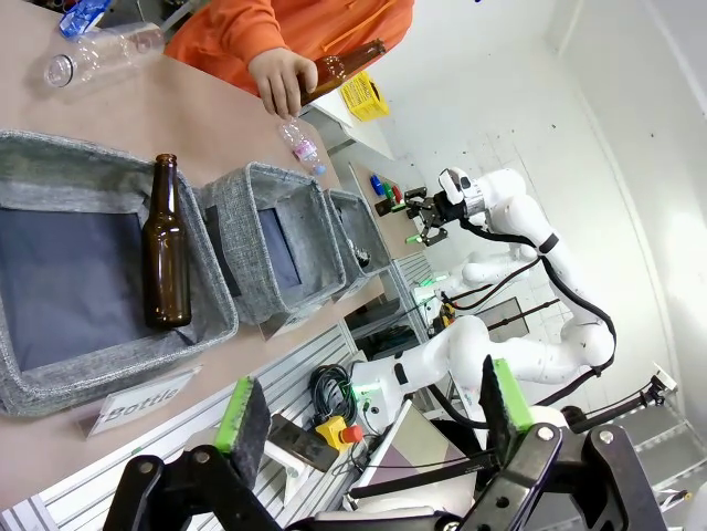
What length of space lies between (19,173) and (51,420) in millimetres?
243

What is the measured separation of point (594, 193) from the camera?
3061 mm

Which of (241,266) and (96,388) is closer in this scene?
(96,388)

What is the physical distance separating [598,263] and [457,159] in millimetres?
1605

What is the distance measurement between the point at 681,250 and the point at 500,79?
2120mm

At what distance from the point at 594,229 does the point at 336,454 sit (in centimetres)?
334.2

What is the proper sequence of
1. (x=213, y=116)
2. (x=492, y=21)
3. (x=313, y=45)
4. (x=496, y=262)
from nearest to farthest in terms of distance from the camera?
(x=213, y=116) < (x=313, y=45) < (x=496, y=262) < (x=492, y=21)

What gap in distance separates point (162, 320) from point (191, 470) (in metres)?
0.351

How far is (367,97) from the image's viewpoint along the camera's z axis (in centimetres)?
213.6

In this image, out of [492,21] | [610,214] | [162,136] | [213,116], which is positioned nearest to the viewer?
[162,136]

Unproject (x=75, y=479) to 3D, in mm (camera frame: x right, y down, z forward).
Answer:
(-342, 254, 358)

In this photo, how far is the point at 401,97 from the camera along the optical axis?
3477mm

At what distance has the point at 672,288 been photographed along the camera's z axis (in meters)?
2.699

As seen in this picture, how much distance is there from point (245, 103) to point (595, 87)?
294.4cm

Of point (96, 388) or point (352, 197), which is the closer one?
point (96, 388)

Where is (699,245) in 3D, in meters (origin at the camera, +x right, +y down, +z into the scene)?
(2.363, -0.186, 1.998)

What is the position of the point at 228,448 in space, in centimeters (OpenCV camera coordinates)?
(-3.5, 4.8, 9.9)

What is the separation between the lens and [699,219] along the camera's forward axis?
1883 millimetres

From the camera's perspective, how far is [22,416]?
23.8 cm

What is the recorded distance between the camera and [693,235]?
2049 millimetres

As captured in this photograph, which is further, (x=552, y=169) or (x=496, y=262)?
(x=552, y=169)

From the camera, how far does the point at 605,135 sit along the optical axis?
282.7 centimetres

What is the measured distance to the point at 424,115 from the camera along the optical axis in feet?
11.381
